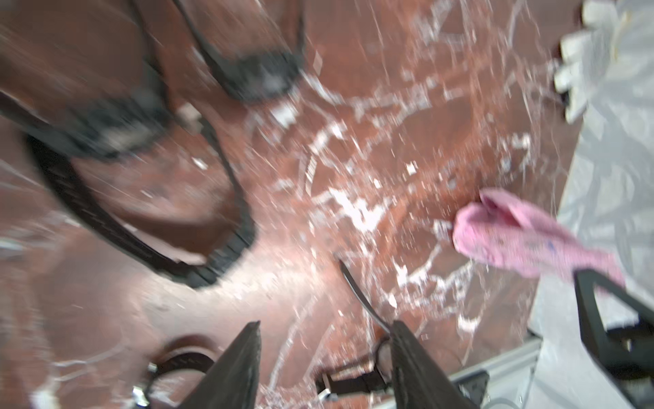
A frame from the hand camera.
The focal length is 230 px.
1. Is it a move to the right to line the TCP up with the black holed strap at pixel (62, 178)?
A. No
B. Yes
A.
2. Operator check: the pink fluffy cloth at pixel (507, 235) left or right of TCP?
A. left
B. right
B.
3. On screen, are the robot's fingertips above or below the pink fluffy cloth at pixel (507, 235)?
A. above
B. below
B.
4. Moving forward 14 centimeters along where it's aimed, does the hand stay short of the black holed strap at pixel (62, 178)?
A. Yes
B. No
B.
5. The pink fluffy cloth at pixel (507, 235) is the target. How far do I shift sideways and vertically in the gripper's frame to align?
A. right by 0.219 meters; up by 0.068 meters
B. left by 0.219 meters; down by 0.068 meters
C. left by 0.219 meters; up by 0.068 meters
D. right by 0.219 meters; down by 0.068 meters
D.
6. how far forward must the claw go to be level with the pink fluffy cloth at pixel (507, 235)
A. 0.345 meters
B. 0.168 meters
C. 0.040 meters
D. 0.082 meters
B.
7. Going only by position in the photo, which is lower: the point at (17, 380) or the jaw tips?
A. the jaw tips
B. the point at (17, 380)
B.
